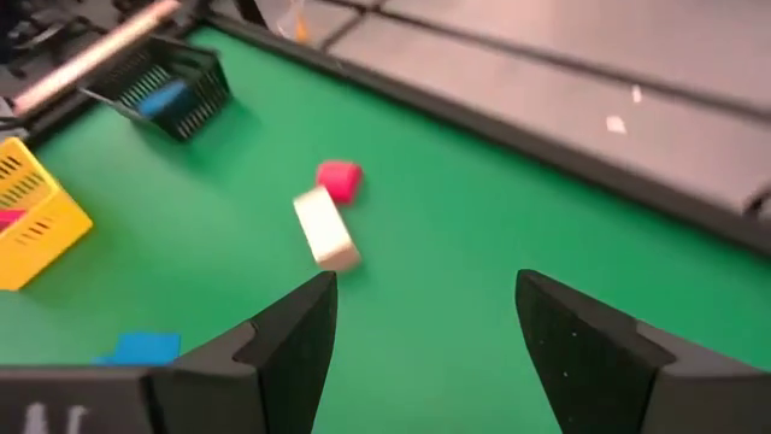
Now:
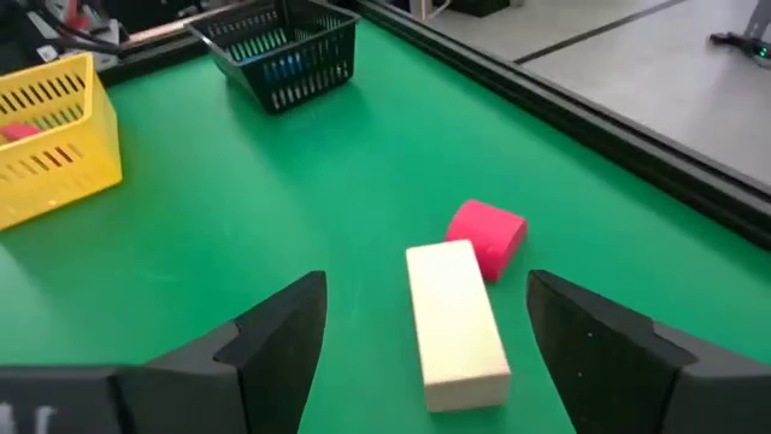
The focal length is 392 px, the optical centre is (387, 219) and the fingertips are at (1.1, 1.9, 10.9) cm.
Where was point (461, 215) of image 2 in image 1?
[321, 171]
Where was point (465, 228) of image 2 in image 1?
[323, 178]
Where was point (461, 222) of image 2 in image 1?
[321, 175]
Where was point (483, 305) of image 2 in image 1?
[335, 217]
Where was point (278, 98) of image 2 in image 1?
[183, 129]
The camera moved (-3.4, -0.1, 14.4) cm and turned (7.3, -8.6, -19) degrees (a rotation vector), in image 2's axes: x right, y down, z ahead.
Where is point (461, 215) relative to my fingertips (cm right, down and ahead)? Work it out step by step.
Same point in image 1: (321, 171)
Lens distortion: small
Corrected for the turn = (321, 171) rotated by (-7.3, 8.6, 19) degrees = (390, 212)
Parallax in x = 390 - 461 = -71 px
Pixels from centre = 390 - 387 = 3 px
Depth = (focal length * move right - pixels from centre * move ahead) / parallax = (392 * (-3.4) - 3 * 14.4) / (-71) = (-1332.8 - 43.2) / (-71) = -1376 / (-71) = 19.4 cm
Right of the camera = (x - centre x) * depth / focal length = (461 - 387) * 19.4 / 392 = 3.7 cm
Down from the camera = (y - centre y) * depth / focal length = (215 - 219) * 19.4 / 392 = -0.2 cm
Offset = (right, down, depth) - fingertips = (3.7, -0.2, 19.4) - (1.1, 1.9, 10.9) = (2.6, -2.1, 8.5) cm
Between the fingers? no
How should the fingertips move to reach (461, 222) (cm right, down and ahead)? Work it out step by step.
Same point in image 1: (321, 175)
Lens distortion: small
Corrected for the turn = (321, 175) rotated by (-7.3, 8.6, 19) degrees = (389, 215)
Parallax in x = 389 - 461 = -72 px
Pixels from centre = 389 - 387 = 2 px
Depth = (focal length * move right - pixels from centre * move ahead) / parallax = (392 * (-3.4) - 2 * 14.4) / (-72) = (-1332.8 - 28.8) / (-72) = -1361.6 / (-72) = 18.9 cm
Right of the camera = (x - centre x) * depth / focal length = (461 - 387) * 18.9 / 392 = 3.6 cm
Down from the camera = (y - centre y) * depth / focal length = (222 - 219) * 18.9 / 392 = 0.1 cm
Offset = (right, down, depth) - fingertips = (3.6, 0.1, 18.9) - (1.1, 1.9, 10.9) = (2.5, -1.8, 8.0) cm
Between the fingers? no
